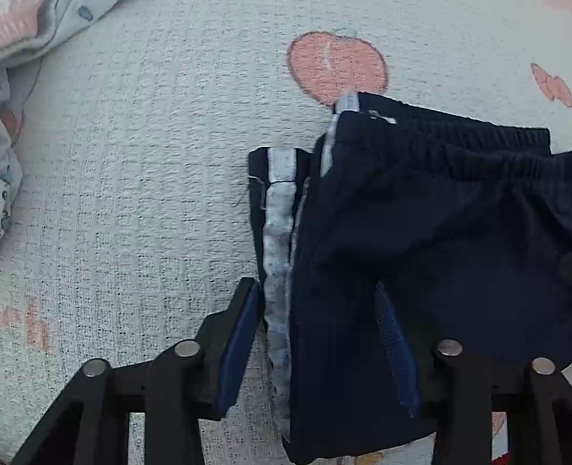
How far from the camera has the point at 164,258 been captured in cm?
13.4

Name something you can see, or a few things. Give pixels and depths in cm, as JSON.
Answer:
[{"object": "printed blanket", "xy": [155, 149], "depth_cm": 14.0}]

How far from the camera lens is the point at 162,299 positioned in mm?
131

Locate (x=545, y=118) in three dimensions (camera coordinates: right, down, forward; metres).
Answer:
(0.200, -0.086, 0.180)

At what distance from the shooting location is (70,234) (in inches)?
5.08

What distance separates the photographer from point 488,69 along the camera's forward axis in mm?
176

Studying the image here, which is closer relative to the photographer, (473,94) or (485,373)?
(485,373)

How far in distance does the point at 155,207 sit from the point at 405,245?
10.8cm

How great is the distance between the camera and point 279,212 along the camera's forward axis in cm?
12.7

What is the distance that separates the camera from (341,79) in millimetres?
157

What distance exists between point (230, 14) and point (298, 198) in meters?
0.122

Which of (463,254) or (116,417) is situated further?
(463,254)

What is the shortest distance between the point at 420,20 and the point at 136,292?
9.34 inches

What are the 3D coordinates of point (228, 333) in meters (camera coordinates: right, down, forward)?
(-0.016, 0.029, 0.088)

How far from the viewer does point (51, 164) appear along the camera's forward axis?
132mm

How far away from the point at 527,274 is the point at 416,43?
0.156m

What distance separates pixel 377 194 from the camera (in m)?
0.124

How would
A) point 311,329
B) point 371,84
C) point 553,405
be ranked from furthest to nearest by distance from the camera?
point 371,84
point 311,329
point 553,405
